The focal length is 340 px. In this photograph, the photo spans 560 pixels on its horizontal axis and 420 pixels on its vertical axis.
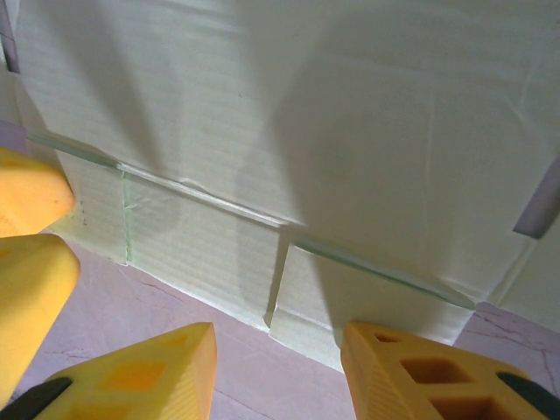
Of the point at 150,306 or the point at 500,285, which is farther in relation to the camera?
the point at 150,306

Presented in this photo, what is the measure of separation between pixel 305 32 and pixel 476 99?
35mm

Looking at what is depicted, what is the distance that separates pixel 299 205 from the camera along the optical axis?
0.276 feet

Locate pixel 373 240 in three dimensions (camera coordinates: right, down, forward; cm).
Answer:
(2.3, 0.7, 8.0)

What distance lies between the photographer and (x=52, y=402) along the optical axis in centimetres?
5.7

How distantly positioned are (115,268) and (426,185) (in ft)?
0.358

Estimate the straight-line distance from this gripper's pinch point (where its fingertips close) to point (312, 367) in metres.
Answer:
0.019

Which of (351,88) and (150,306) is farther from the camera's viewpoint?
(150,306)

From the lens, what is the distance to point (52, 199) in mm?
110

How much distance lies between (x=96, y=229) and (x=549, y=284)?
127mm

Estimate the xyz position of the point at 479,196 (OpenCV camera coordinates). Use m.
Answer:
(0.040, -0.003, 0.067)

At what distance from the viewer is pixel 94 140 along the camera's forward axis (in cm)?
10.5

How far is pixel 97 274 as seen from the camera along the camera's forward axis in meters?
0.133

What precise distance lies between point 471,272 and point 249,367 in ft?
0.255

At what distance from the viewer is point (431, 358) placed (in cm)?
7.0

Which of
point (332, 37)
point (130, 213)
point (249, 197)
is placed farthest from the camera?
point (130, 213)

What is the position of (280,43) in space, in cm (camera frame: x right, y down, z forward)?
(0.1, -3.5, 7.1)

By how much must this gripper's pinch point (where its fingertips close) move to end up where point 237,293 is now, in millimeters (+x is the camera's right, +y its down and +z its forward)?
(-13, -10, 12)

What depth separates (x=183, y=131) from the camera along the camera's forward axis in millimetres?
90

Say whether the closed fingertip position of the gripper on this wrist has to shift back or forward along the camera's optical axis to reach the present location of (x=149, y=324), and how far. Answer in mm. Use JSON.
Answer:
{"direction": "forward", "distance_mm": 38}

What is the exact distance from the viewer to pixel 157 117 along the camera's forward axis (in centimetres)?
9.1

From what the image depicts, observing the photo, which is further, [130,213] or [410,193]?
[130,213]

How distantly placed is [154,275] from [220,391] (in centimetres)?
5.2

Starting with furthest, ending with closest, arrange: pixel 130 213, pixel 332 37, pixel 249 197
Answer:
1. pixel 130 213
2. pixel 249 197
3. pixel 332 37

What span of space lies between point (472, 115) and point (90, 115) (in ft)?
0.327

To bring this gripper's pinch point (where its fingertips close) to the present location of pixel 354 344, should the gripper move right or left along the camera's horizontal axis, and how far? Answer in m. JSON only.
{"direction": "right", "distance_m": 0.018}

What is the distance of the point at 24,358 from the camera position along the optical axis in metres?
0.076
